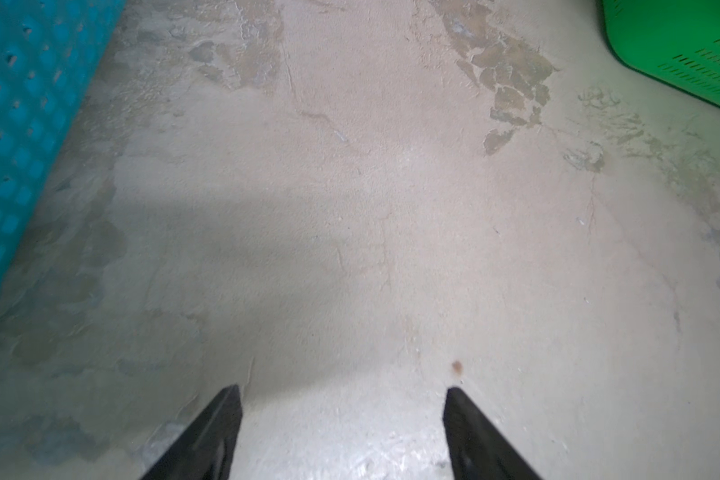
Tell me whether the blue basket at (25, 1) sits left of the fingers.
yes
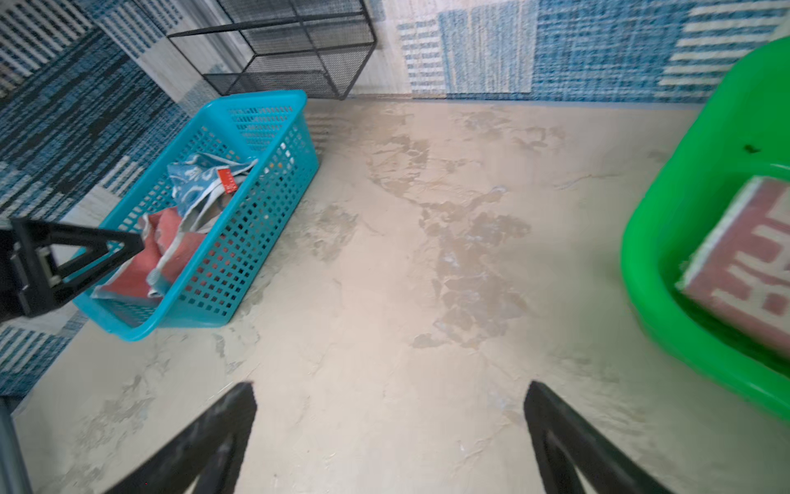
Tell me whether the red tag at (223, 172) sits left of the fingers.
yes
